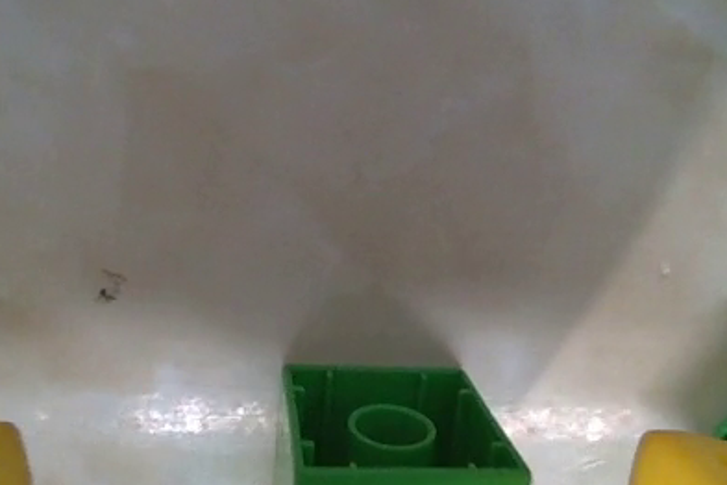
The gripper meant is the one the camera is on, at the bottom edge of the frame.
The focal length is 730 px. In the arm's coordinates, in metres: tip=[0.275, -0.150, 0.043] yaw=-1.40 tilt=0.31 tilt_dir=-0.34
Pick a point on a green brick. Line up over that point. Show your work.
Green brick: pixel (393, 471)
Spot straight below the gripper: (322, 444)
Gap right in the image ≈ 0.010 m
Gap up in the image ≈ -0.003 m
Image right, in the arm's axes = (cos(yaw), sin(yaw)) = (cos(-1.40), sin(-1.40)) = (0.170, -0.985)
Image up, in the arm's axes = (-sin(yaw), cos(yaw)) = (0.985, 0.170)
Move = gap right * image right + gap up * image up = 0.010 * (0.170, -0.985) + (-0.003) * (0.985, 0.170) = (-0.001, -0.010) m
New position = tip + move = (0.275, -0.150) + (-0.001, -0.010) = (0.274, -0.160) m
Distance to move = sqrt((-0.001)^2 + (-0.010)^2) = 0.010 m
Already lined up (within 0.02 m)? 0.010 < 0.02, so yes
